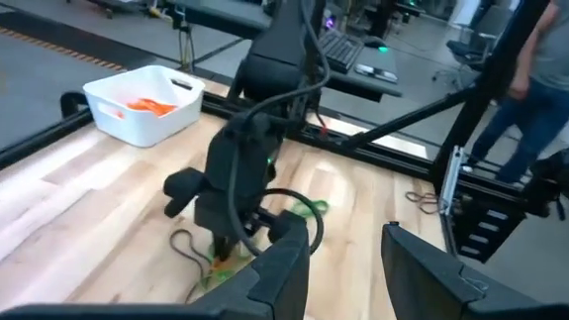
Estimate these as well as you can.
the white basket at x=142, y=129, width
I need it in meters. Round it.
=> Best guess: 0.22 m.
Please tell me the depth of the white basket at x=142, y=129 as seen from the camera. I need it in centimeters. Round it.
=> That's 58 cm.
